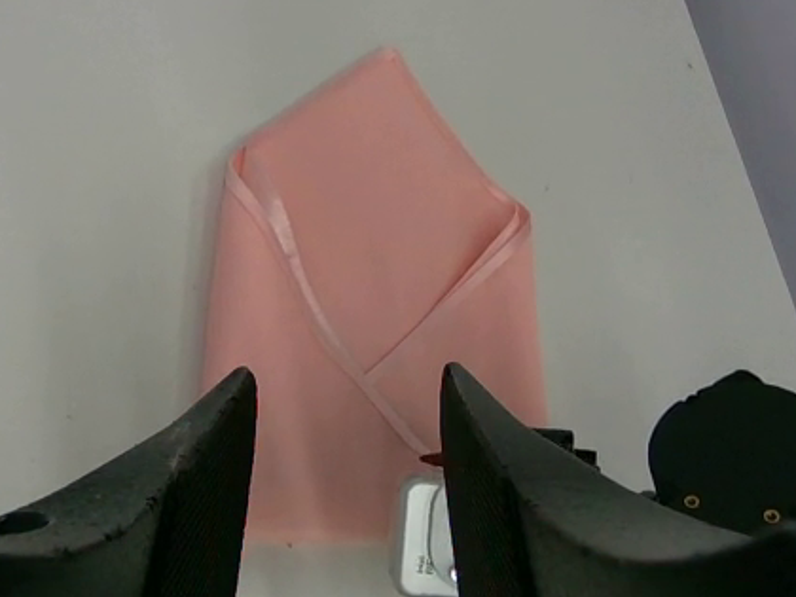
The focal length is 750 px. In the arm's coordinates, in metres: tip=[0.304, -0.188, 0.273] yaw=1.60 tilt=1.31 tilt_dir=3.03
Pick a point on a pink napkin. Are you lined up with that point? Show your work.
Pink napkin: at (374, 264)
Spot straight below the gripper: (98, 502)
Error right in the image ≈ 0.157 m
Error up in the image ≈ 0.157 m
Image right, in the arm's axes = (cos(yaw), sin(yaw)) = (cos(1.60), sin(1.60)) = (-0.029, 1.000)
Image up, in the arm's axes = (-sin(yaw), cos(yaw)) = (-1.000, -0.029)
Move = error right × image right + error up × image up = 0.157 × (-0.029, 1.000) + 0.157 × (-1.000, -0.029) = (-0.162, 0.152) m
Goal = tip + move = (0.304, -0.188) + (-0.162, 0.152) = (0.142, -0.036) m
Distance to move = √((-0.162)² + 0.152²) = 0.222 m
Lined up (within 0.02 m)? 0.222 ≥ 0.02, so no
